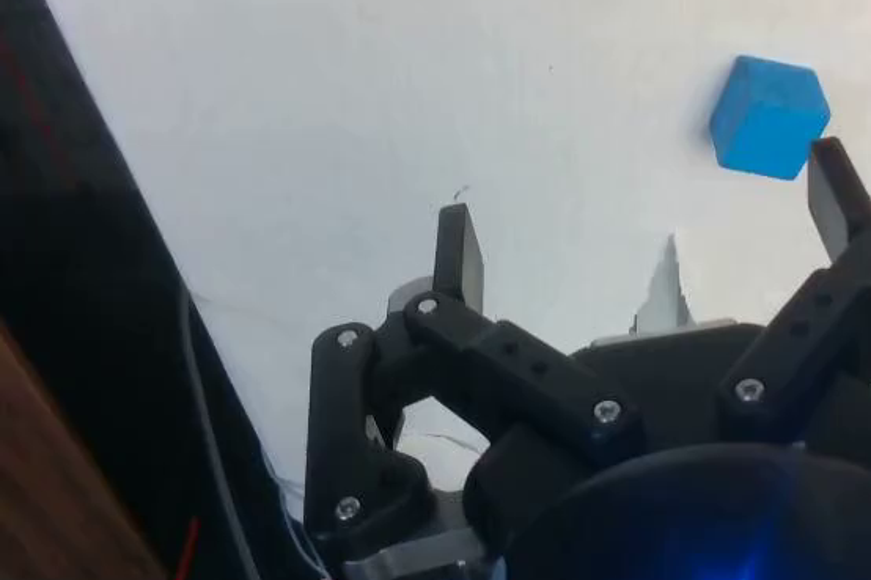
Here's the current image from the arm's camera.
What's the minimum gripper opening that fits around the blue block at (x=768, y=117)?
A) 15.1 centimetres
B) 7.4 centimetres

B

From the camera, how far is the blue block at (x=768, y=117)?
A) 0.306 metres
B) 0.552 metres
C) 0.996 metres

B

